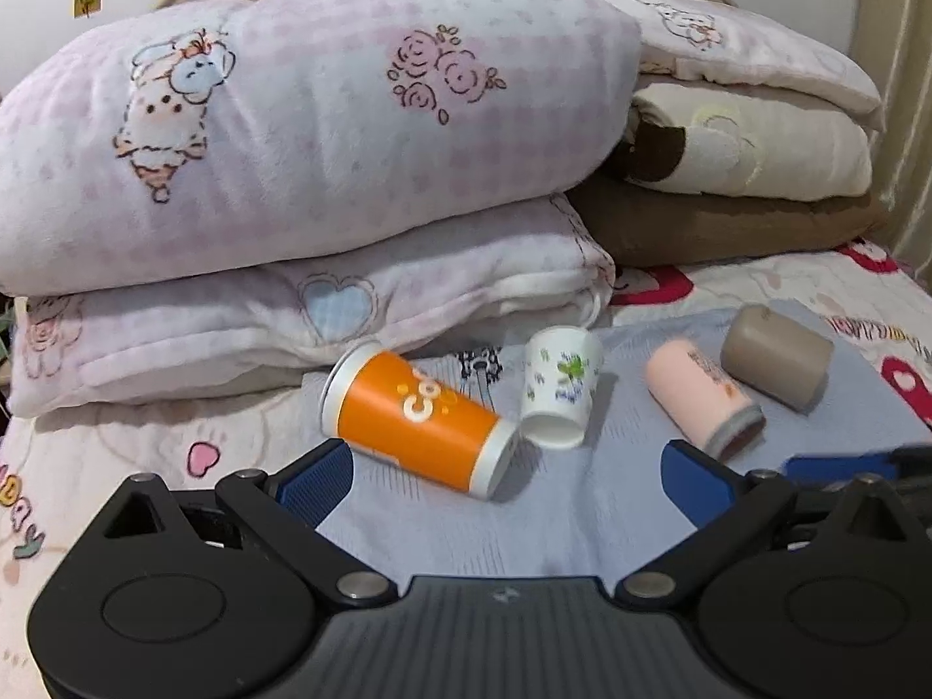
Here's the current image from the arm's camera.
Question: If the pink cup near <699, 397> stays put and the orange cup near <418, 423> is nudged so they touch, which way is the orange cup near <418, 423> nudged, left or right, as the camera sees it?
Answer: right

Question: Which side of the tan cup near <774, 358> is the midpoint between the tan cup near <774, 358> and the white cup near <561, 384>, right or left?
Answer: left

Question: In 'from the camera, the tan cup near <774, 358> is on the ___ of the white cup near <561, 384>', which option is correct, left or right?
Answer: right

